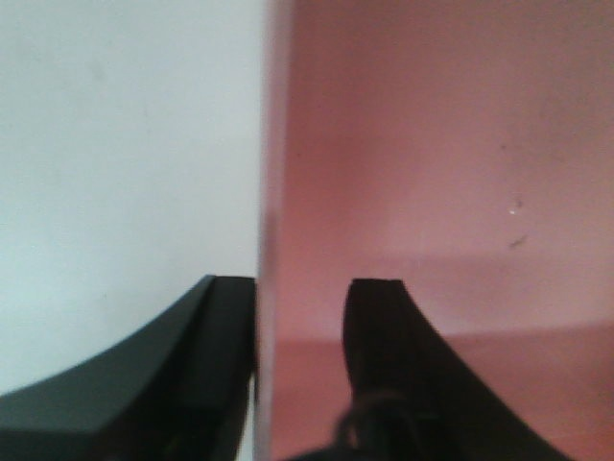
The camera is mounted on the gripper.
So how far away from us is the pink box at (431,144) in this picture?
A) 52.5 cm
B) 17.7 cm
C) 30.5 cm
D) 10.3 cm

B

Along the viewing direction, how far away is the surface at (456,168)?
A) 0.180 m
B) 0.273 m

A

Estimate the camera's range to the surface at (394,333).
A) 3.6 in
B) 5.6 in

A

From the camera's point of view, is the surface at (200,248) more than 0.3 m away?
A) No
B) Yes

A

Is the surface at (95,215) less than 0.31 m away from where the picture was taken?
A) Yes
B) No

A

